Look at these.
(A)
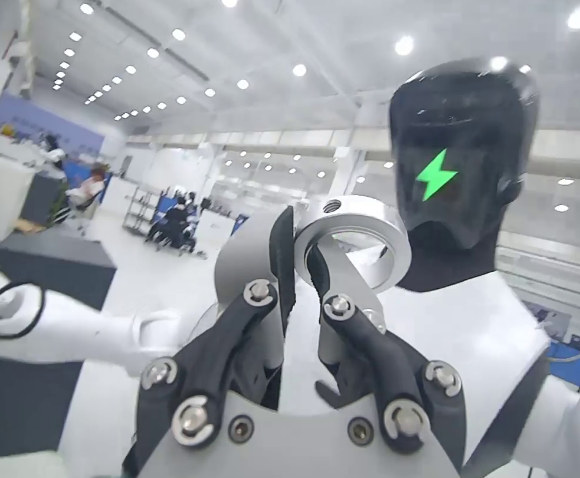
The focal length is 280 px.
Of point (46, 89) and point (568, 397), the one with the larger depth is point (46, 89).
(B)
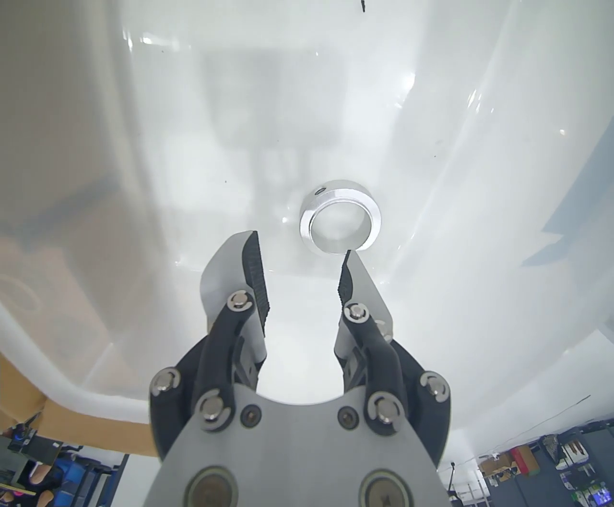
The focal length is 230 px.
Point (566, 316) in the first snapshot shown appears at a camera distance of 5.3 m.
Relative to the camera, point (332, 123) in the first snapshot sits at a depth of 6.4 m.
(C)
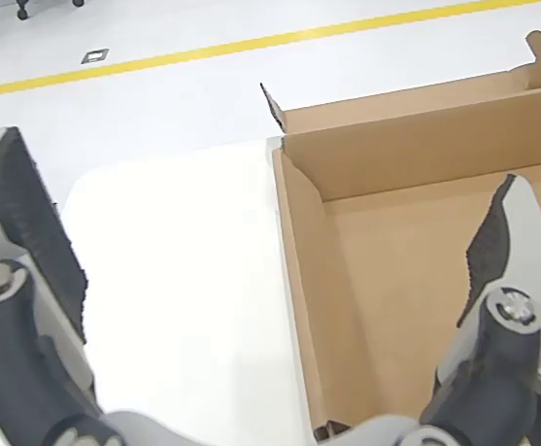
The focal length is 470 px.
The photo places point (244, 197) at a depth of 0.4 m.
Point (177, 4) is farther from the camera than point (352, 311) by 2.1 m.
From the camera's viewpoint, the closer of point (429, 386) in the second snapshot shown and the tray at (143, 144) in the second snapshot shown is point (429, 386) in the second snapshot shown.
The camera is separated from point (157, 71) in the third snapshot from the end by 6.3 m.
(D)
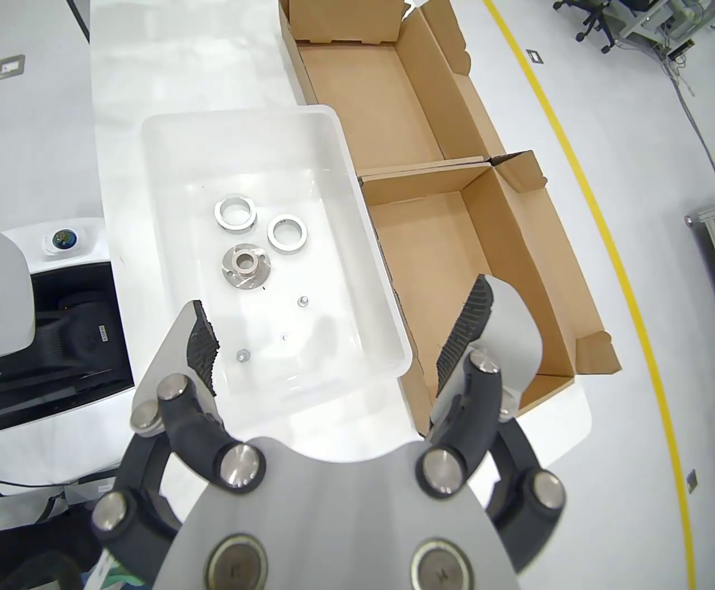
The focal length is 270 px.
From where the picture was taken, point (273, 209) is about 0.4 m away.
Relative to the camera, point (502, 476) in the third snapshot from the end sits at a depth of 2.6 m.
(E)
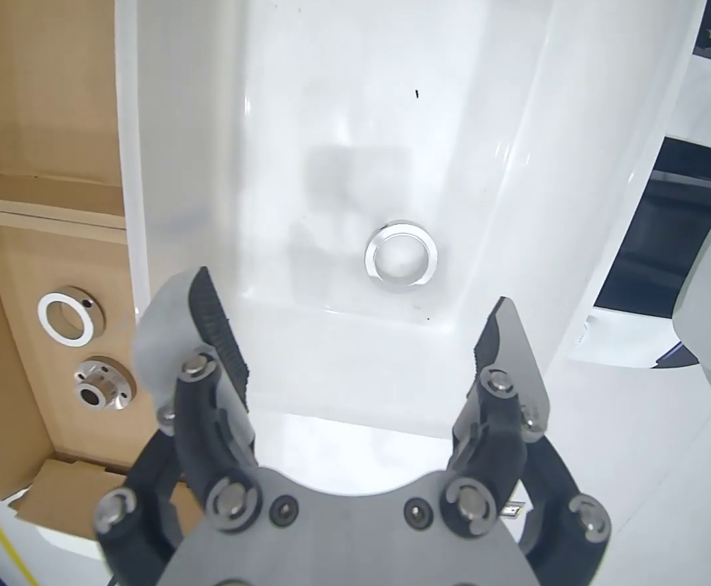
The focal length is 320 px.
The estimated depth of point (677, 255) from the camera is 0.5 m.
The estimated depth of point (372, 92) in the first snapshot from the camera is 5.1 m.
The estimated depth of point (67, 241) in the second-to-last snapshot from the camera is 0.6 m.
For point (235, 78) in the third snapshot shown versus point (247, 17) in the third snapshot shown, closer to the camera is point (235, 78) in the third snapshot shown.
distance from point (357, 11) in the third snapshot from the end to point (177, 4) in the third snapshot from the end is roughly 1.0 m
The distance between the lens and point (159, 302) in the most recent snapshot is 0.1 m.
